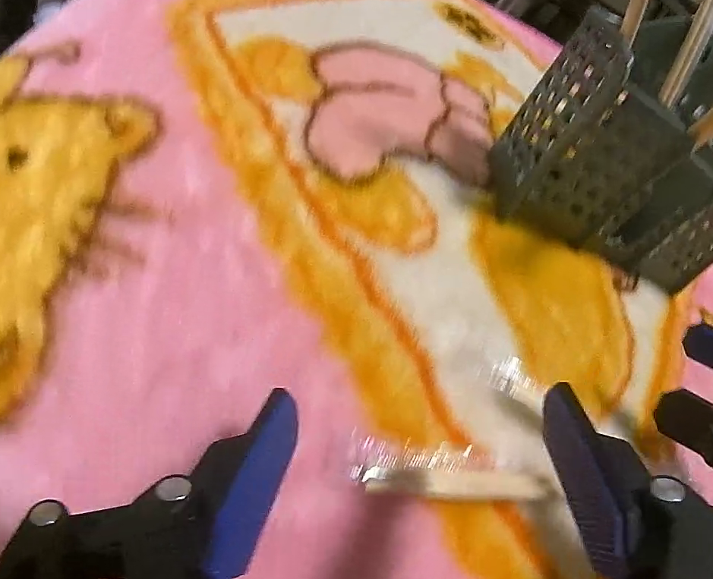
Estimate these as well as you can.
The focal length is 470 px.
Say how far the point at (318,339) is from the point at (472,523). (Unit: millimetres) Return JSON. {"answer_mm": 87}
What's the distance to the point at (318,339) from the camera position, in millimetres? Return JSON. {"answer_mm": 169}
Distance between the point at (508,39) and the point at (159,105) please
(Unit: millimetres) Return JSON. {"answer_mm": 428}
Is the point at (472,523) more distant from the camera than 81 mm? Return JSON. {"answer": true}
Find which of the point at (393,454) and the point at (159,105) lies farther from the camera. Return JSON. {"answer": "point at (159,105)"}
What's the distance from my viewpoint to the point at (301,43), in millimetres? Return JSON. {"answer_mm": 279}
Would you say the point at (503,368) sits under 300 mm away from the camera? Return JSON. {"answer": true}
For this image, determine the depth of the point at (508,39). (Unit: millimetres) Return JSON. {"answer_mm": 467}
